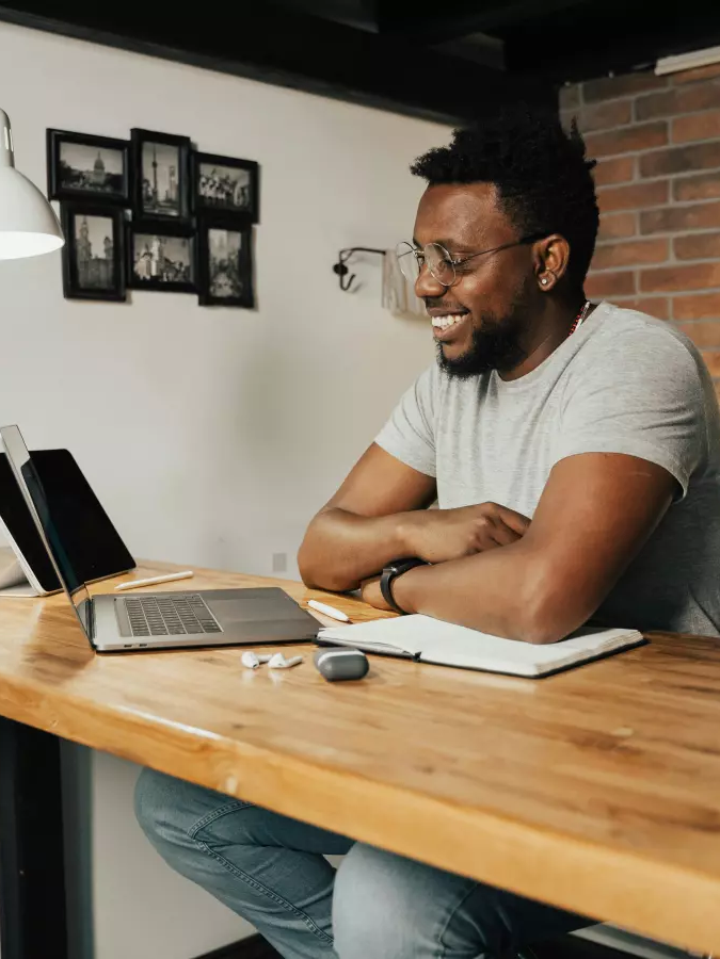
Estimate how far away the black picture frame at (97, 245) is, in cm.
226.2
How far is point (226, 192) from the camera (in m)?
2.486
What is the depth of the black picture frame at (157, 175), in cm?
237.5
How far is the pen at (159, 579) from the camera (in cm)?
172.6
